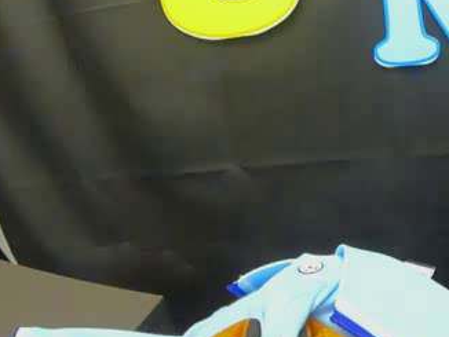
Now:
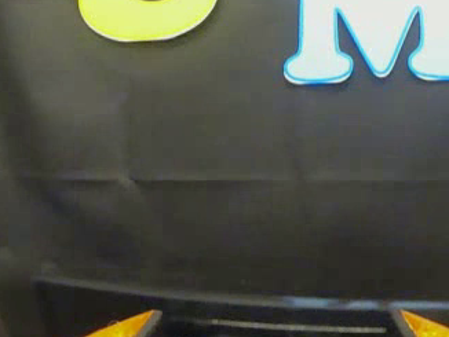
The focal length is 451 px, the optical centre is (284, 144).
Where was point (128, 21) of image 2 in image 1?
[217, 19]
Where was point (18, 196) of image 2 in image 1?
[136, 191]
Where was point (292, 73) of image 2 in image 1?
[383, 57]
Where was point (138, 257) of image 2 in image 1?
[256, 235]
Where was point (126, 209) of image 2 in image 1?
[241, 194]
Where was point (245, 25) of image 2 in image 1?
[333, 14]
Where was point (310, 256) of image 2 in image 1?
[414, 224]
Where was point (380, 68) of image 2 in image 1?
out of view
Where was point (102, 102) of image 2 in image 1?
[205, 99]
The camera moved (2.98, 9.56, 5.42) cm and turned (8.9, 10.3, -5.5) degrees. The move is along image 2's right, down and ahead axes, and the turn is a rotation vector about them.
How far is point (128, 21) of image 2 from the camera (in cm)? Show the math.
Match in image 1: (217, 19)
Lens distortion: too large to triangulate
Estimated depth: about 75.0 cm
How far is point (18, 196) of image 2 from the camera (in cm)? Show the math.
Match in image 1: (136, 191)
Lens distortion: too large to triangulate
Estimated depth: about 75.6 cm
